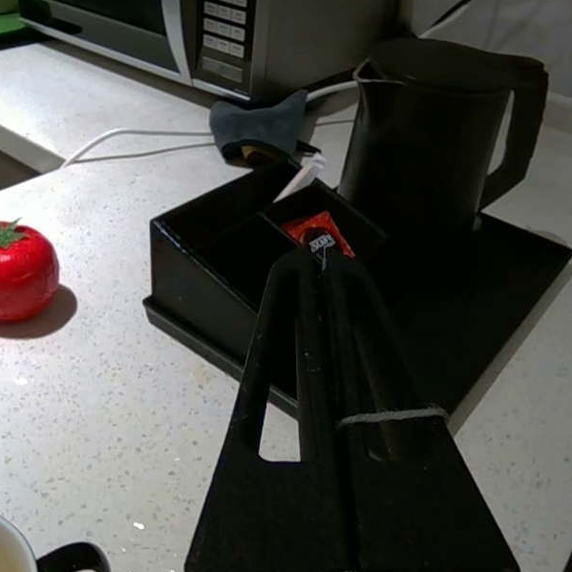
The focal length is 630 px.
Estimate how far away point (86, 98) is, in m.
0.831
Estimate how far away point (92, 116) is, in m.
0.791
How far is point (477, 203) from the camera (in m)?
0.549
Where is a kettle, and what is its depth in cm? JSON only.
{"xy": [439, 84], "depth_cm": 46.2}
